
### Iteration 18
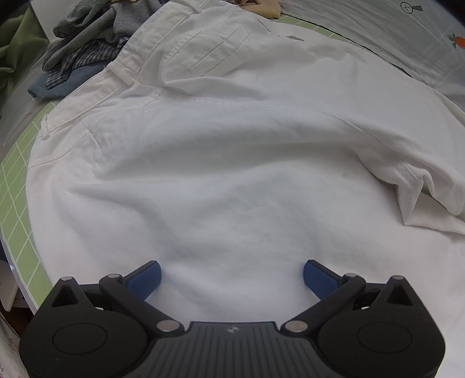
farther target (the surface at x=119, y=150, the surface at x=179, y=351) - The surface at x=119, y=150
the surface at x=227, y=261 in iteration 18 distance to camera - 5.4 inches

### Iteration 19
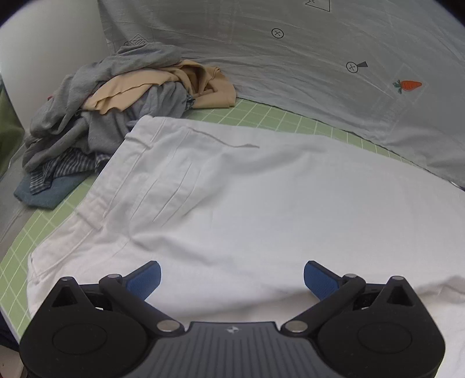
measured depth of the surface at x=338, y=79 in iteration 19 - 15.4 inches
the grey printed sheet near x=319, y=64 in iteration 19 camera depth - 15.3 inches
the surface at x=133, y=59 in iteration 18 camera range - 7.2 inches
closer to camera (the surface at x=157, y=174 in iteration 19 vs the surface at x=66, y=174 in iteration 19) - The surface at x=157, y=174 in iteration 19
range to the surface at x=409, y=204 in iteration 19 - 12.2 inches
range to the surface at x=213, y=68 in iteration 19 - 19.7 inches
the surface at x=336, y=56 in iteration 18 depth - 10.0 inches
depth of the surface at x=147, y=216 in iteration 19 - 9.5 inches
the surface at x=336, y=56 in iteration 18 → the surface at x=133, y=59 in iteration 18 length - 11.8 inches
